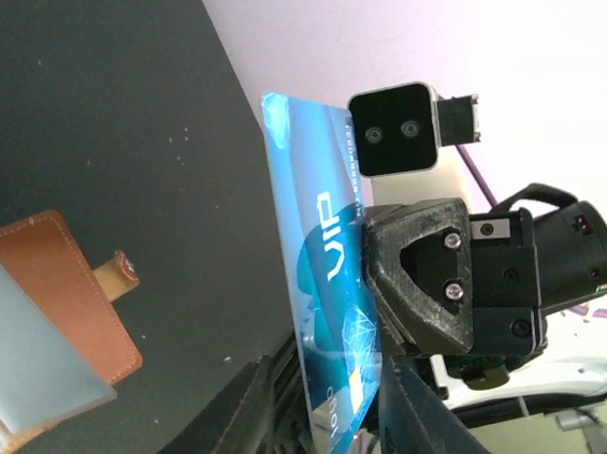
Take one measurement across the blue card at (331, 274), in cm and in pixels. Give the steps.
Real size ≈ 8.6 cm
Endpoints: (304, 101), (356, 432)
Size in the image = √((356 − 304)² + (432 − 101)²) = 335 px
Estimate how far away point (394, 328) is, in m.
0.156
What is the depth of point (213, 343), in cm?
38.3
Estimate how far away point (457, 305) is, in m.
0.169
